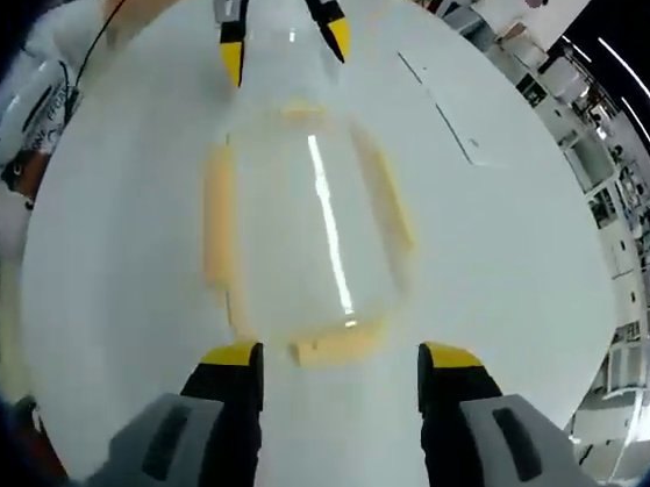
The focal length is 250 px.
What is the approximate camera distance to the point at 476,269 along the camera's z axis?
205mm

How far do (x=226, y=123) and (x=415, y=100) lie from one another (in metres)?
0.256

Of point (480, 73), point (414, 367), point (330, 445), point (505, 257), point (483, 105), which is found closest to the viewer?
point (330, 445)

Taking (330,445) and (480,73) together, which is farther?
(480,73)

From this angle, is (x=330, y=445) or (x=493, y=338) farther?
(x=493, y=338)

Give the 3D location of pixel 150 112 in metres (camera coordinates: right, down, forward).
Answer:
(-0.197, -0.144, 0.192)

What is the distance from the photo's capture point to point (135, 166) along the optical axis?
16.8 centimetres

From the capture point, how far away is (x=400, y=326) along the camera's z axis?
0.171 metres

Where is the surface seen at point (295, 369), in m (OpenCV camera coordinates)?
(-0.020, 0.082, 0.146)

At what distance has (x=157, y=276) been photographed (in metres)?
0.145

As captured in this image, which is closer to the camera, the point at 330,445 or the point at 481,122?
the point at 330,445

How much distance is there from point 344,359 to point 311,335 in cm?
2.9

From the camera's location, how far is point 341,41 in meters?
0.173

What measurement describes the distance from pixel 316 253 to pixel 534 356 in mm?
277

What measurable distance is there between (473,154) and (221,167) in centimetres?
30.9

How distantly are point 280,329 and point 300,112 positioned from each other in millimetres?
207

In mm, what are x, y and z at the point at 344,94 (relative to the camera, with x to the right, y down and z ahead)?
(22, -179, 257)

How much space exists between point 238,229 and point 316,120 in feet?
0.458

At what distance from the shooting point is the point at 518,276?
216 mm

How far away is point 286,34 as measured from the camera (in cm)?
30.4

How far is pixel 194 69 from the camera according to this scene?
23.0 cm

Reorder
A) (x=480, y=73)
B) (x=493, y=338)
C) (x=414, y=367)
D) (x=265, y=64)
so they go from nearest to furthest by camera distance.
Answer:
1. (x=414, y=367)
2. (x=493, y=338)
3. (x=265, y=64)
4. (x=480, y=73)

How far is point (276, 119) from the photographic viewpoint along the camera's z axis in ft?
0.718
